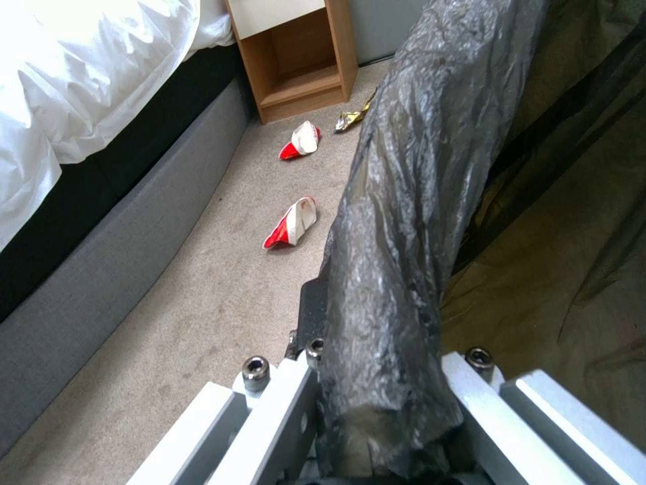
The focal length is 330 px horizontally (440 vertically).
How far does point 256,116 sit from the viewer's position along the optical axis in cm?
133.0

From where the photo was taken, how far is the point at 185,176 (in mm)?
877

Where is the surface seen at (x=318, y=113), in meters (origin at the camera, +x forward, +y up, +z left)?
(1.192, 0.360, 0.014)

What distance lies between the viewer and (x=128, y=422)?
0.568 m

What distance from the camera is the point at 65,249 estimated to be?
25.32 inches

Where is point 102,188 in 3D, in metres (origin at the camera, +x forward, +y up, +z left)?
(0.706, 0.093, 0.477)

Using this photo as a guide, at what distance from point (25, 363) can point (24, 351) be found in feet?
0.057

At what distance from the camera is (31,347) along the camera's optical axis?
0.607m

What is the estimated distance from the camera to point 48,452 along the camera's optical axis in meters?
0.577

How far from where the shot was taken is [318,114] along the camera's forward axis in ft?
3.909

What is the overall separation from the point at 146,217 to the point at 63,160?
0.669ft

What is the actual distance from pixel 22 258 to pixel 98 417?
0.831ft

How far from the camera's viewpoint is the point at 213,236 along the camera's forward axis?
873 mm

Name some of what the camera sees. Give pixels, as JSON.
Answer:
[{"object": "trash bin", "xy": [411, 202]}]

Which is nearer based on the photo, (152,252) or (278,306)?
(278,306)

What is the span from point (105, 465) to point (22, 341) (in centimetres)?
24.8

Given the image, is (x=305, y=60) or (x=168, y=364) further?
(x=305, y=60)

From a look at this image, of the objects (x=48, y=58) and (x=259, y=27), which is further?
(x=259, y=27)
